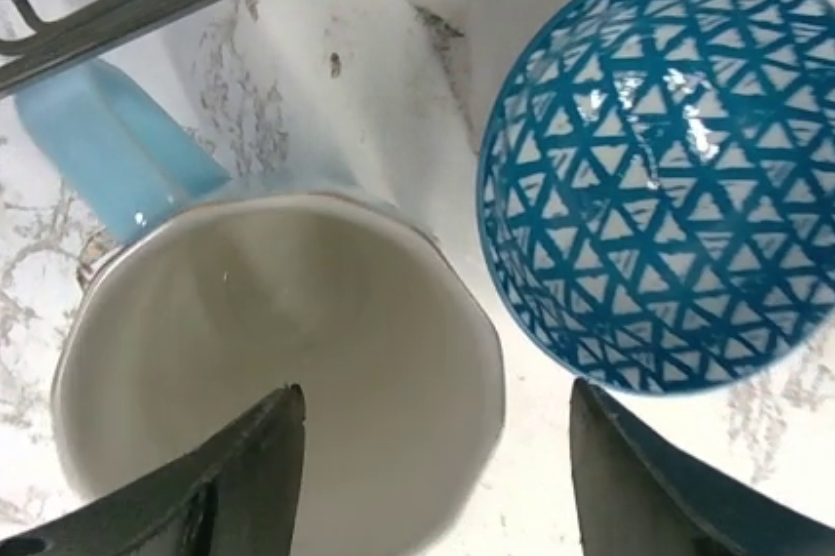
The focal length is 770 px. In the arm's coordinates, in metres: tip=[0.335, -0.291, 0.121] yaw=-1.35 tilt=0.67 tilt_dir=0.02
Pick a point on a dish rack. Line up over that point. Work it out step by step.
Dish rack: pixel (24, 18)
Where the gripper would land: (428, 384)
Offset right in the image ~ -0.103 m
Offset up in the image ~ 0.085 m
Image right, in the arm's axes = (cos(yaw), sin(yaw)) = (cos(-1.35), sin(-1.35)) = (0.219, -0.976)
Image up, in the arm's axes = (-sin(yaw), cos(yaw)) = (0.976, 0.219)
Move = offset right * image right + offset up * image up = -0.103 * (0.219, -0.976) + 0.085 * (0.976, 0.219) = (0.060, 0.119) m
Target = tip + move = (0.335, -0.291) + (0.060, 0.119) = (0.395, -0.172) m
Length of the move = sqrt(0.060**2 + 0.119**2) = 0.133 m
Lined up before the move (within 0.02 m)? 0.133 >= 0.02, so no
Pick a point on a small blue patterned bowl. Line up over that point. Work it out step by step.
Small blue patterned bowl: pixel (681, 184)
Where the gripper would land: (428, 384)
Offset right in the image ~ 0.096 m
Offset up in the image ~ 0.034 m
Image right, in the arm's axes = (cos(yaw), sin(yaw)) = (cos(-1.35), sin(-1.35)) = (0.219, -0.976)
Image up, in the arm's axes = (-sin(yaw), cos(yaw)) = (0.976, 0.219)
Move = offset right * image right + offset up * image up = 0.096 * (0.219, -0.976) + 0.034 * (0.976, 0.219) = (0.054, -0.086) m
Target = tip + move = (0.335, -0.291) + (0.054, -0.086) = (0.389, -0.377) m
Length of the move = sqrt(0.054**2 + (-0.086)**2) = 0.102 m
Lined up before the move (within 0.02 m)? 0.102 >= 0.02, so no
